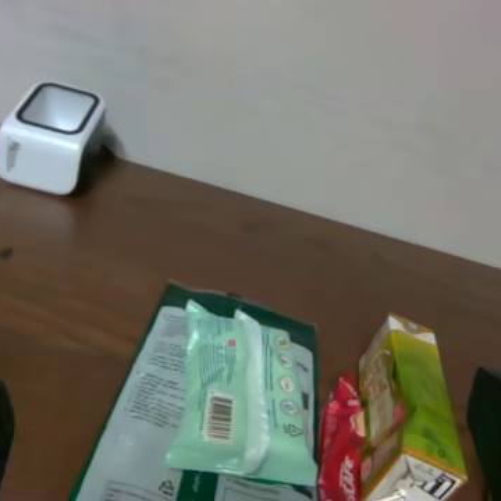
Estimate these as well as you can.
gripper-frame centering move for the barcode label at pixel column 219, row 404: 0.9 cm to the left / 12.1 cm down
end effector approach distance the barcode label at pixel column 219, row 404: 13.0 cm
